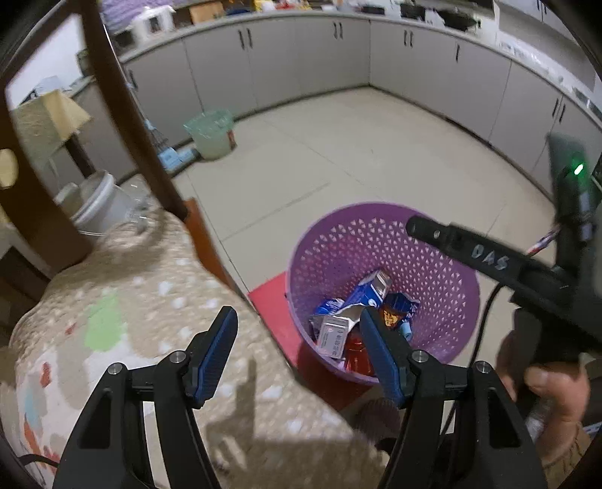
Depth comparison of the spot at pixel (279, 69) and the spot at pixel (374, 102): the farther is the spot at pixel (374, 102).
Depth comparison of the spot at pixel (326, 299) and the spot at pixel (294, 208): the farther is the spot at pixel (294, 208).
Depth comparison of the spot at pixel (467, 283) and the spot at pixel (401, 288): the farther is the spot at pixel (401, 288).
The segment joining the spot at pixel (401, 288) and the spot at pixel (279, 69) has a length of 161.7 cm.
The spot at pixel (294, 208) and the spot at pixel (374, 102) are 132.4 cm apart.
